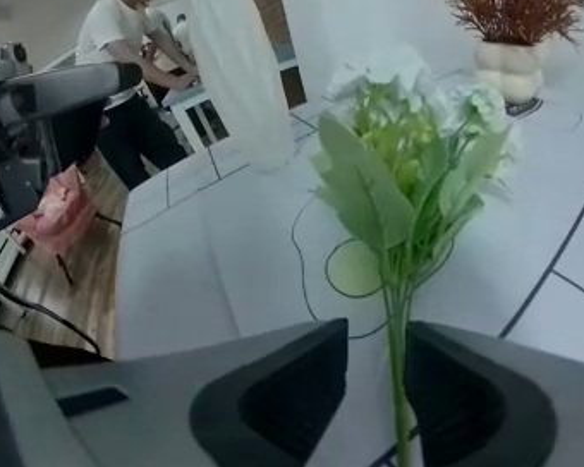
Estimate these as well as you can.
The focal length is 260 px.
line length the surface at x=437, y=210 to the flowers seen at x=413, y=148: 4 cm
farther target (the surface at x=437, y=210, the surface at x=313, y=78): the surface at x=313, y=78
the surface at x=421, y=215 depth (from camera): 12 cm
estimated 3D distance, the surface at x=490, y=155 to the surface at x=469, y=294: 9 cm
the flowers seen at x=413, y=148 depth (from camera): 13 cm
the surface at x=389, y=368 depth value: 12 cm
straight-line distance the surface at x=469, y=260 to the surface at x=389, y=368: 8 cm
